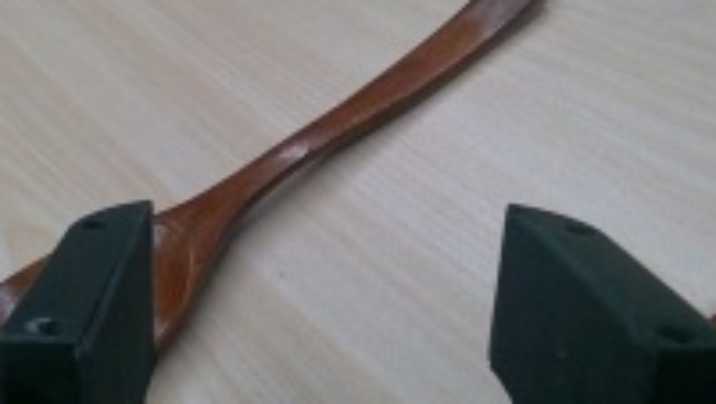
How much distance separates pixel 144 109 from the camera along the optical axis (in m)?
0.218

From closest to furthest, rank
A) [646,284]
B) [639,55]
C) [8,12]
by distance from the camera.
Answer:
1. [646,284]
2. [639,55]
3. [8,12]

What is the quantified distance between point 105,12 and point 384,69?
99 mm

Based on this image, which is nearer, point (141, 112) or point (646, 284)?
point (646, 284)

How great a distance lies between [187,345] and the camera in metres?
0.171

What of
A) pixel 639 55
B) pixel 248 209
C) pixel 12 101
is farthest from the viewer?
pixel 12 101

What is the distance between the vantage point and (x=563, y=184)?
7.27 inches

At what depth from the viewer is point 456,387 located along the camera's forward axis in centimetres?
15.9

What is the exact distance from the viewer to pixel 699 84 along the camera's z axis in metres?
0.197

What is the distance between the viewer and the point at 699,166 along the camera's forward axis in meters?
0.183

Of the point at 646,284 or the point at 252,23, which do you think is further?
the point at 252,23

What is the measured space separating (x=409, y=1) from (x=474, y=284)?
0.313 ft

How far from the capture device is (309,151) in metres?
0.190

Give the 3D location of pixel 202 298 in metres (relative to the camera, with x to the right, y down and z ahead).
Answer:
(-0.036, 0.022, 0.178)

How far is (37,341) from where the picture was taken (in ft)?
0.220

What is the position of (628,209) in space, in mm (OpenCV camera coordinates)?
(58, 2, 179)

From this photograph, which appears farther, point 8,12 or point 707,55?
point 8,12

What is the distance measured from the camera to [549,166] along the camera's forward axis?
0.617 feet

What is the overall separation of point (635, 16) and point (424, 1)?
0.055 metres

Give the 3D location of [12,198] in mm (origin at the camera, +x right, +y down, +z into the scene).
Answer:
(-95, -1, 204)

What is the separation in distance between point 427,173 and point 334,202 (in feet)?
0.076

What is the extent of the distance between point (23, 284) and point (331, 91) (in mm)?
94

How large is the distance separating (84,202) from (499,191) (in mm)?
106
